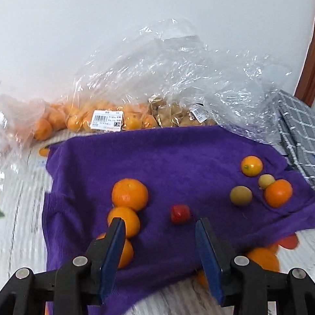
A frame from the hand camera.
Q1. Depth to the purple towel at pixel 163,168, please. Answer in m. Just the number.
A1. 0.29

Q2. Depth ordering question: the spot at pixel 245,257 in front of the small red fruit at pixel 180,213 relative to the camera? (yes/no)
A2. yes

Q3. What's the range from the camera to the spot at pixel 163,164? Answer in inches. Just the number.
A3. 12

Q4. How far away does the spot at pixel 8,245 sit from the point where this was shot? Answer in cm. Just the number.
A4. 16

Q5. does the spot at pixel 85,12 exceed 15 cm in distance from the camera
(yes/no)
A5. yes

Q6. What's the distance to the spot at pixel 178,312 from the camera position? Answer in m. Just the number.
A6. 0.14

